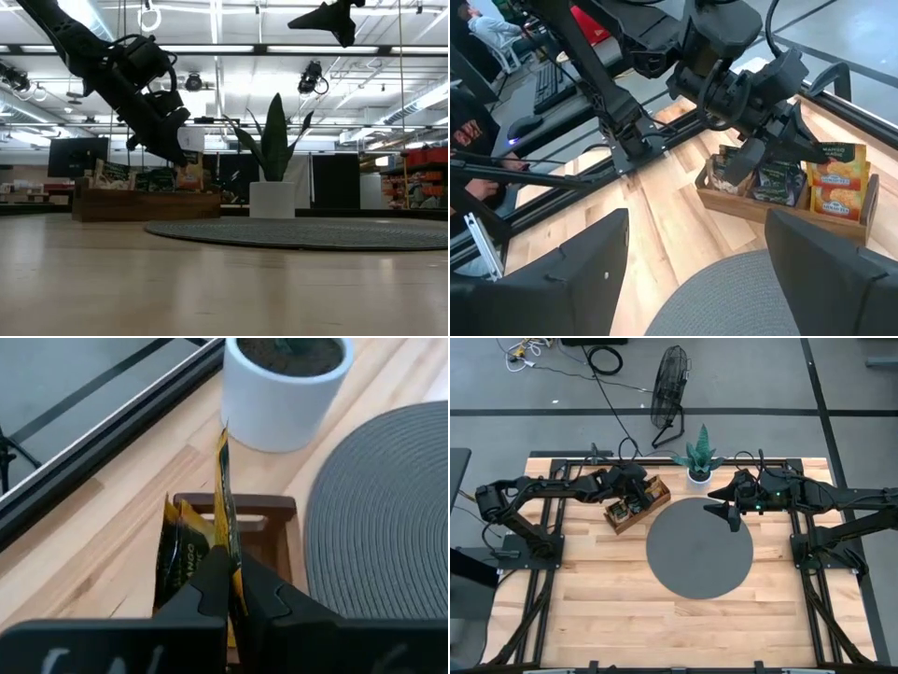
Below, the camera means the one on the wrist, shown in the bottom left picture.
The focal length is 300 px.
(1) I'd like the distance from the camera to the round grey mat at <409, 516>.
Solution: about 0.247 m
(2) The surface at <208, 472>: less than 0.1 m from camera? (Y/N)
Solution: N
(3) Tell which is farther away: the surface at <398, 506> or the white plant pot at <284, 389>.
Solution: the surface at <398, 506>
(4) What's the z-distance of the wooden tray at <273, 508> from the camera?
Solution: about 0.171 m
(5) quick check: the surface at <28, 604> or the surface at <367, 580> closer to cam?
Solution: the surface at <28, 604>
